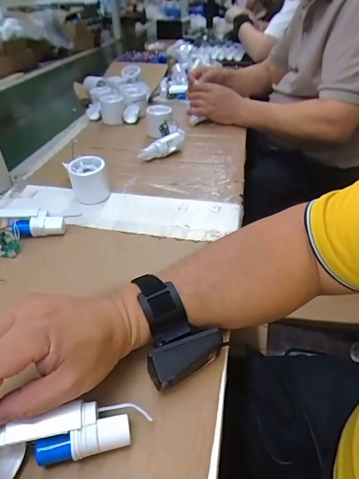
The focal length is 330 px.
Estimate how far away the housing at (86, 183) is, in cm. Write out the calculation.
Edges: (81, 156), (98, 203)
Actual size ≈ 8.2 cm
Size in pixels = √((98 − 81)² + (203 − 156)²) = 50 px
Depth = focal length × actual size / size in pixels = 330 × 8.2 / 50 = 54.1 cm
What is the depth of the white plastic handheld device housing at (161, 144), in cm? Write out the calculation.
Edges: (138, 157), (185, 134)
Actual size ≈ 10.8 cm
Size in pixels = √((185 − 138)² + (157 − 134)²) = 52 px
Depth = focal length × actual size / size in pixels = 330 × 10.8 / 52 = 68.5 cm
